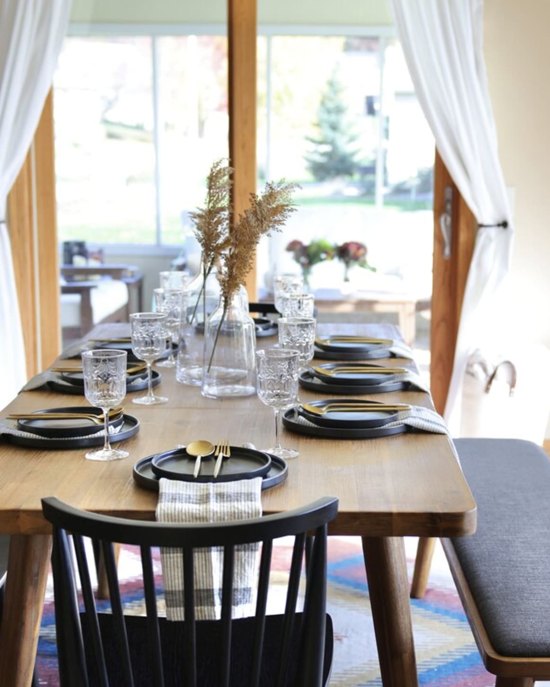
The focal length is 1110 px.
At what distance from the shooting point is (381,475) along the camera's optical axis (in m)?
1.96

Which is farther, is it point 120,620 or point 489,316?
point 489,316

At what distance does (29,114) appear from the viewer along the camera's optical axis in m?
4.74

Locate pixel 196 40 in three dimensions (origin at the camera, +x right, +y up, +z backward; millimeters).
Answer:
(-342, 1322, -4931)

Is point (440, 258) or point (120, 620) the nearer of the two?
point (120, 620)

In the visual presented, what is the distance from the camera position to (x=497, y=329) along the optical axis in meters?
4.80

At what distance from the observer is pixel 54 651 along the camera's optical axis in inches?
115

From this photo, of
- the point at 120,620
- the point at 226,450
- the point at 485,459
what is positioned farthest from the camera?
the point at 485,459

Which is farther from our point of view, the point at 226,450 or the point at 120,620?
the point at 226,450

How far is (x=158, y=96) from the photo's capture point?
5024 mm

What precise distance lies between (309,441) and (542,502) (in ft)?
2.42

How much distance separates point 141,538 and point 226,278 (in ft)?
3.94

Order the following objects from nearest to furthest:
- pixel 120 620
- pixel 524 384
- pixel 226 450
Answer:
pixel 120 620 < pixel 226 450 < pixel 524 384

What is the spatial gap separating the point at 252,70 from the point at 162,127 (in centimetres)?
49

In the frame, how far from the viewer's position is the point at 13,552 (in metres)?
2.08

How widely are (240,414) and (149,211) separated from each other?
276cm

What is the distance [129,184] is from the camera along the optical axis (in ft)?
16.6

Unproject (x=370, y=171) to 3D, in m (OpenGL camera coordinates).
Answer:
(0.42, 0.76, -4.98)

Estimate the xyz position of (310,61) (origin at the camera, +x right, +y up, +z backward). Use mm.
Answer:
(156, 1226, -4908)

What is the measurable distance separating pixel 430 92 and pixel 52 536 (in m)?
3.40

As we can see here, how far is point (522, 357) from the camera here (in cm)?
440

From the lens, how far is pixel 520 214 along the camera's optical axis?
4.82m

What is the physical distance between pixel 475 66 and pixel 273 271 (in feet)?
4.10
